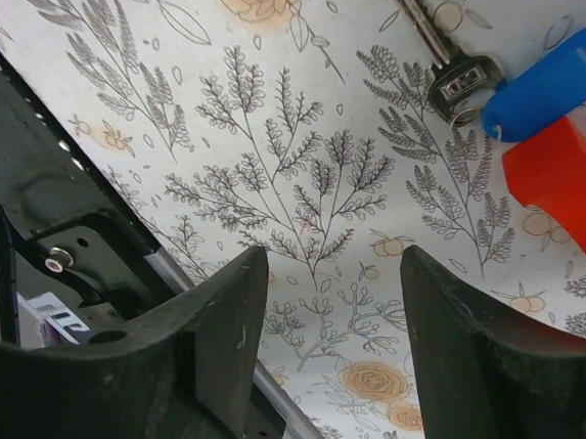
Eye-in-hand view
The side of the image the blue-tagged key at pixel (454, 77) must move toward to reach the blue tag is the right.
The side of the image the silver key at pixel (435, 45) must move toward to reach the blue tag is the right.
